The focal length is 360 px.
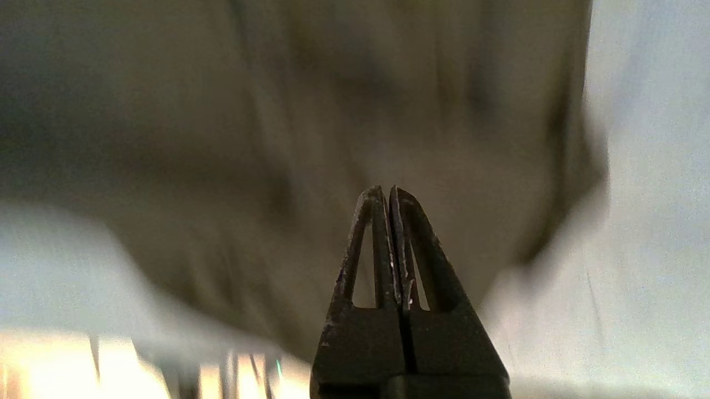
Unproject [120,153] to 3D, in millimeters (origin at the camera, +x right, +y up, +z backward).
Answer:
(-133, 26, -201)

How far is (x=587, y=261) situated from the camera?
25.5 centimetres

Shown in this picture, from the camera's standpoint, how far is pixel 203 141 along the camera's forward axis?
0.664 feet

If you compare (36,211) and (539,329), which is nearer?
(36,211)

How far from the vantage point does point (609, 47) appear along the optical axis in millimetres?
208

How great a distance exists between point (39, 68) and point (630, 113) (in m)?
0.336

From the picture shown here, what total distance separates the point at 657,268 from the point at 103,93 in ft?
1.228

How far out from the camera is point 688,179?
230 mm

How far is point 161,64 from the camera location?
0.190 metres

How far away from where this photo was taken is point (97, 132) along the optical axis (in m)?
0.198

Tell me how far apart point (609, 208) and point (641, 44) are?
10.1cm

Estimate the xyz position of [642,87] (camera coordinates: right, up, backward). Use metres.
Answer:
(0.171, 0.067, -0.211)

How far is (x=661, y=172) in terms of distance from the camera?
226 millimetres

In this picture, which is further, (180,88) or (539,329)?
(539,329)

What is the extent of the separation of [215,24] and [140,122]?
0.068 m

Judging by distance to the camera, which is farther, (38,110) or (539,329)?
(539,329)

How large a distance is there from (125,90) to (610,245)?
0.321 metres

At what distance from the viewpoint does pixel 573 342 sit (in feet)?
0.924

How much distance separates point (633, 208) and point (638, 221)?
0.012 metres

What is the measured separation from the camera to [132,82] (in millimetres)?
192

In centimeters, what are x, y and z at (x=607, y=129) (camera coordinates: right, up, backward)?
(15.4, 4.3, -21.6)
